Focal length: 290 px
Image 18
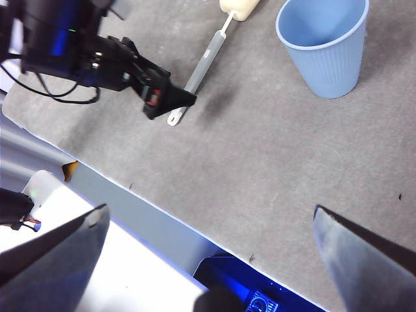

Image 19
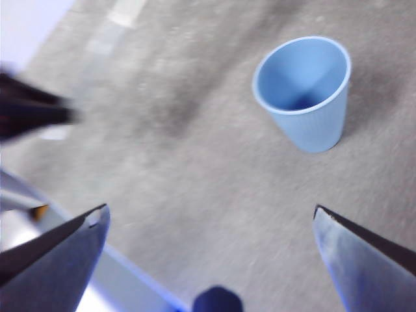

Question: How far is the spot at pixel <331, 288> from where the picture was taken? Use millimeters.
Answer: 274 mm.

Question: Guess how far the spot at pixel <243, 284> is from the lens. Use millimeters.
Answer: 308 mm.

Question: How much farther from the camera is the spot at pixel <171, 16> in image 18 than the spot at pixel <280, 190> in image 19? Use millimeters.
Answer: 229 mm.

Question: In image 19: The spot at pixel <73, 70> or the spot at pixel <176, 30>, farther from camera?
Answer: The spot at pixel <73, 70>.

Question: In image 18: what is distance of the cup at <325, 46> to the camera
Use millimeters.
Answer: 259 mm.

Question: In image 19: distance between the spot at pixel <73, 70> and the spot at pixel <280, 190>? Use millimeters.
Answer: 545 mm.

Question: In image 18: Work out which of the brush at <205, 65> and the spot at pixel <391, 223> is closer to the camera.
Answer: The spot at pixel <391, 223>.

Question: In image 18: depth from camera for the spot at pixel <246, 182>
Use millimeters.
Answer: 365 mm.

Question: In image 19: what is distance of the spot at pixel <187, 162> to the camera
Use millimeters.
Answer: 407 mm.

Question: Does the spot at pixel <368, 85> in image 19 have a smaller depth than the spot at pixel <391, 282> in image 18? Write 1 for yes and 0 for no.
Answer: 0

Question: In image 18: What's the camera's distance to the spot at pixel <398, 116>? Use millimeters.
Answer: 311 mm.

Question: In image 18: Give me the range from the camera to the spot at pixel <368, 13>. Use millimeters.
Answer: 372 mm.

